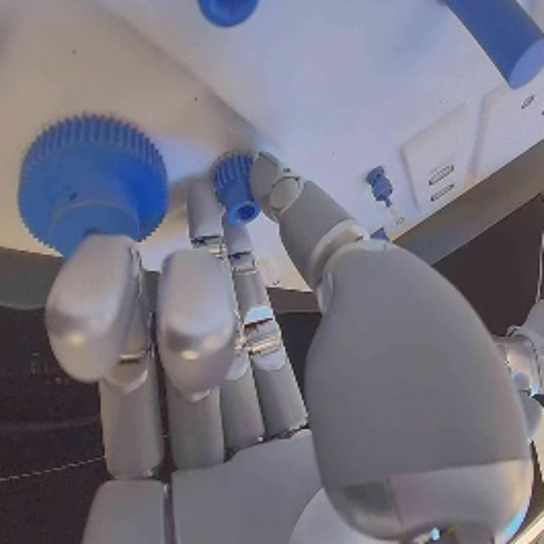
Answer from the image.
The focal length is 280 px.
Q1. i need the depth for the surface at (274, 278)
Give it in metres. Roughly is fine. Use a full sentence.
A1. Looking through the camera, the surface at (274, 278) is about 0.27 metres away.

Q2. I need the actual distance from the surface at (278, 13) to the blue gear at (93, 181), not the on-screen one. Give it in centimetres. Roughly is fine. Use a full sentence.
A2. A string stretched from the surface at (278, 13) to the blue gear at (93, 181) would measure 7 centimetres.

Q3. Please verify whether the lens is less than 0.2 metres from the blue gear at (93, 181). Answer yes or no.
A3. Yes

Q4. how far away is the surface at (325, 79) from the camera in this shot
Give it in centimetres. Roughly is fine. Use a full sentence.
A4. The surface at (325, 79) lies at roughly 9 centimetres from the camera.

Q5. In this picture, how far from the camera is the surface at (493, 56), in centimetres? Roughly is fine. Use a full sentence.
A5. The depth of the surface at (493, 56) is 5 centimetres.

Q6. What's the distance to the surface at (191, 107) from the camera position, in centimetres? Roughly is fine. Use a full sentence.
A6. The distance between the lens and the surface at (191, 107) is 10 centimetres.

